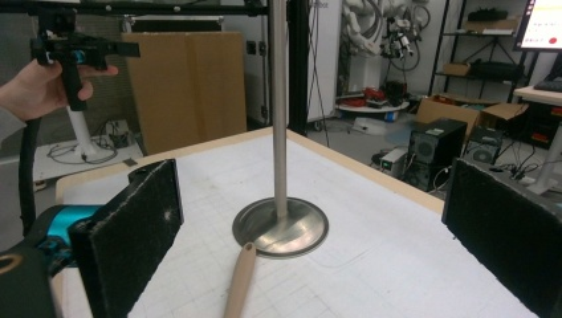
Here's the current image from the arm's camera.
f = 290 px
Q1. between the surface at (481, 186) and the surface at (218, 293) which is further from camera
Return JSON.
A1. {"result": "surface at (218, 293)"}

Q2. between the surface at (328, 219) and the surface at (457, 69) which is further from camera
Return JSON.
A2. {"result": "surface at (457, 69)"}

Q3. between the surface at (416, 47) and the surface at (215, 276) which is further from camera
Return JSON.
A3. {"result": "surface at (416, 47)"}

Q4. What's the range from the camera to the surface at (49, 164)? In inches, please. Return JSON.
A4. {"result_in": 79.2}

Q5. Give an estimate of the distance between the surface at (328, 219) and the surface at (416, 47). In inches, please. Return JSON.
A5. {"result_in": 131.4}

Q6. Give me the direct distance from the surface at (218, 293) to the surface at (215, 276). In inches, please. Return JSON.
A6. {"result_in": 1.0}

